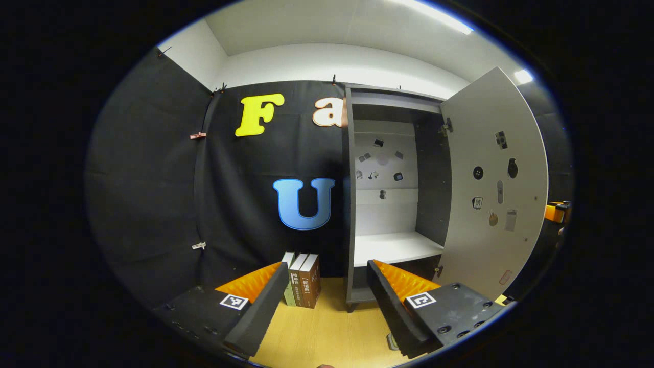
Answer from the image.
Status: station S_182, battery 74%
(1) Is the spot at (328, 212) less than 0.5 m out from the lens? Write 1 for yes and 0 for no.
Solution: 0
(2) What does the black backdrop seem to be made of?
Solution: It seems to be made of fabric.
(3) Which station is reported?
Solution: The reported station is S_182.
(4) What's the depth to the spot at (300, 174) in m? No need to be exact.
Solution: 0.84
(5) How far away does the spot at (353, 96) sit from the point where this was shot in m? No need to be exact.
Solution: 0.46
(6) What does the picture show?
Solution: A fisheye view shows a gripper's two jaws in front of an open cabinet, some books and a black cloth backdrop with large colourful letters on it.
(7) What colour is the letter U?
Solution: The letter U is blue.
